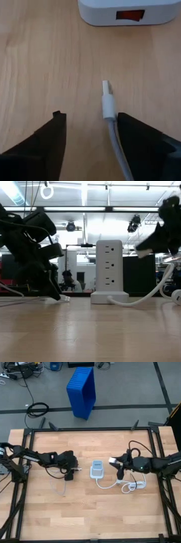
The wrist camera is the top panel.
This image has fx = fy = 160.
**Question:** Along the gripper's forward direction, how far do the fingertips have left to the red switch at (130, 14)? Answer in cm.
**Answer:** Roughly 5.1 centimeters ahead of the tips.

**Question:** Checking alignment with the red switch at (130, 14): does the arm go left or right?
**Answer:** It's right for the red switch at (130, 14).

